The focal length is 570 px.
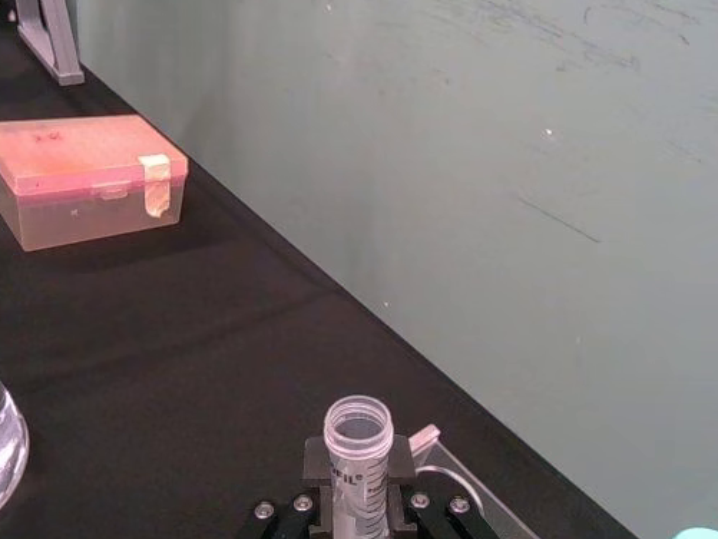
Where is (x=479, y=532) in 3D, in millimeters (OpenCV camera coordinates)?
(27, 59, 129)

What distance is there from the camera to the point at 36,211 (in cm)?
34.1

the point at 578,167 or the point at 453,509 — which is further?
the point at 578,167

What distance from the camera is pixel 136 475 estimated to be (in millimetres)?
253

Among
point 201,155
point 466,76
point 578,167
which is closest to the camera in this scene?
point 578,167

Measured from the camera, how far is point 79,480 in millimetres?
243

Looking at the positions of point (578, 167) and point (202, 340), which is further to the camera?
point (578, 167)

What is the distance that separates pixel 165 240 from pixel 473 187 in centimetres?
44.3

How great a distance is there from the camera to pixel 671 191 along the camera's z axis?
0.57 m

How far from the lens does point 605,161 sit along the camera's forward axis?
60.7 cm

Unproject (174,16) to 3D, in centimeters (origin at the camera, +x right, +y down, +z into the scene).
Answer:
(-37.2, -51.1, 110.4)

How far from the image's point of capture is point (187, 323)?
0.34 metres

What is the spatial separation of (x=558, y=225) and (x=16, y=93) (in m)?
0.59

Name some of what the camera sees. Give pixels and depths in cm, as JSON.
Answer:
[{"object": "test tube", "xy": [359, 439], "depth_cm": 14.9}]

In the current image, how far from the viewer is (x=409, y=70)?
750mm

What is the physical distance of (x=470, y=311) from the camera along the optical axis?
30.97 inches

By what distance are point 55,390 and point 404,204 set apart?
0.60 meters

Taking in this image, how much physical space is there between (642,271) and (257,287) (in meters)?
0.43
